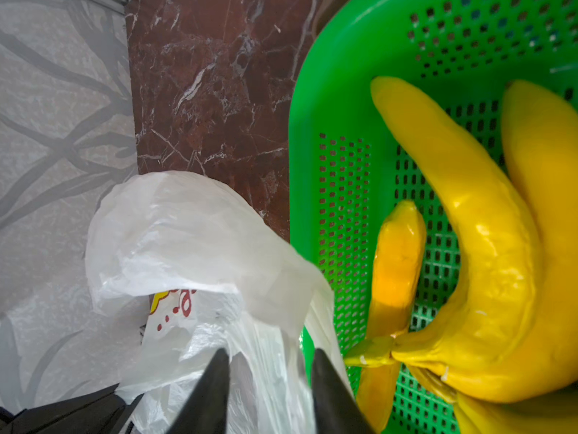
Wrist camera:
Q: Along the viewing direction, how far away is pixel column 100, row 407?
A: around 18.1 cm
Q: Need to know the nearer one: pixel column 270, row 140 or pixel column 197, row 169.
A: pixel column 270, row 140
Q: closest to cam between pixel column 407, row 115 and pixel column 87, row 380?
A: pixel column 407, row 115
